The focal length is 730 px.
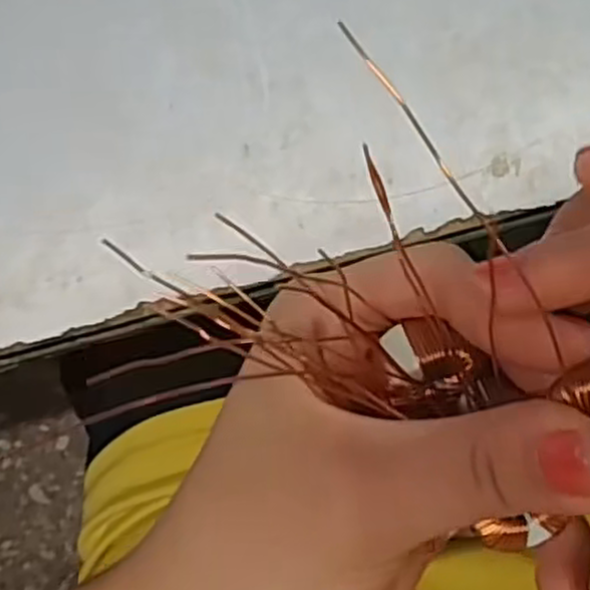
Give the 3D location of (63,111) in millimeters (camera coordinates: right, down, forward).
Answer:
(-70, -58, 235)

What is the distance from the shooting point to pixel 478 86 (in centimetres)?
21.8

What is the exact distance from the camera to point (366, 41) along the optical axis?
222mm

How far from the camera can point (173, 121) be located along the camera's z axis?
0.230m

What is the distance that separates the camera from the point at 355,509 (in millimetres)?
150

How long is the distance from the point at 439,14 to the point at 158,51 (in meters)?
0.090

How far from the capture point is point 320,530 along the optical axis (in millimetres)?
154

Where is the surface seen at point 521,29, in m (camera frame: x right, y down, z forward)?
(0.072, -0.084, 0.215)

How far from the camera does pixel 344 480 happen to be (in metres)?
0.152

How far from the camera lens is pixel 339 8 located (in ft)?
0.734

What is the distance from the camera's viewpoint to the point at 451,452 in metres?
0.146

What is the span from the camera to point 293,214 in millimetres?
225

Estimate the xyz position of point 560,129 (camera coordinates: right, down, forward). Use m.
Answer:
(0.083, -0.052, 0.215)
